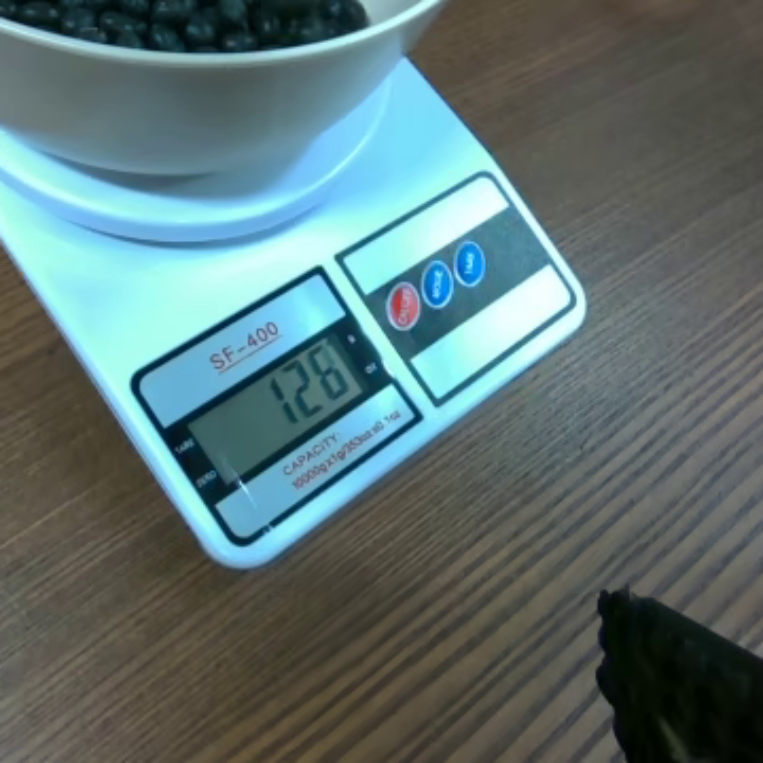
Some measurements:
Can you tell me the distance from the gripper's fingers to the display seen at column 287, row 401? A rough figure will do. Say it as you would aloud. Answer: four inches
Please check if the fingers are aligned to the bowl seen at column 151, row 113 within 1.5 inches. Answer: nope
What distance is the scale seen at column 302, row 304 from the camera at? A rough figure will do. Say it as you would aloud. Answer: eight inches
